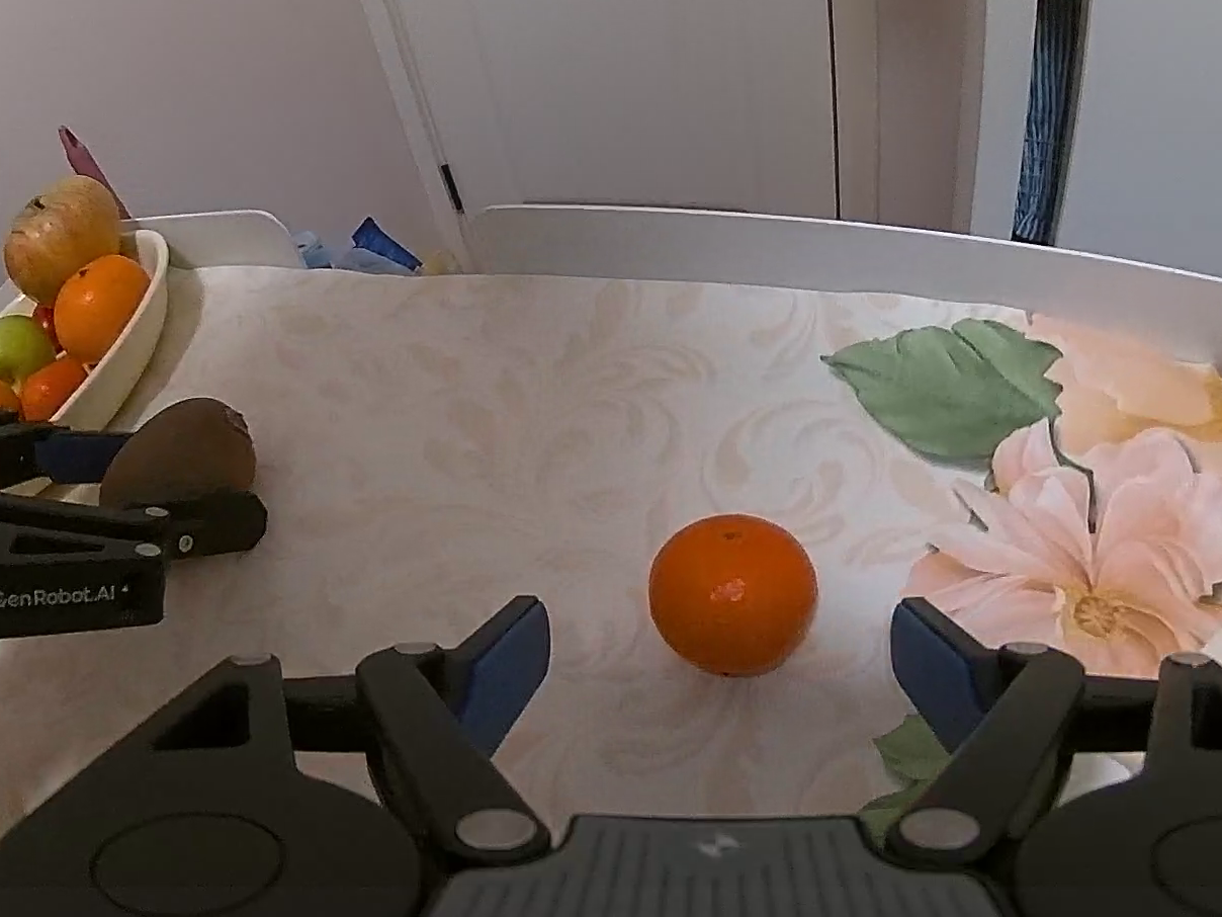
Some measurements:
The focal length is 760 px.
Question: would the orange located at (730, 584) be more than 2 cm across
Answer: yes

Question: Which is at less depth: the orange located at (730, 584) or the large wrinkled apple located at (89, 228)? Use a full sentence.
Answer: In the comparison between the orange located at (730, 584) and the large wrinkled apple located at (89, 228), the closer to the camera is the orange.

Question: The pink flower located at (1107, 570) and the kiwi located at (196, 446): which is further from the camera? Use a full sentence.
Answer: Depth comparison of the pink flower located at (1107, 570) and the kiwi located at (196, 446): the farther is the kiwi.

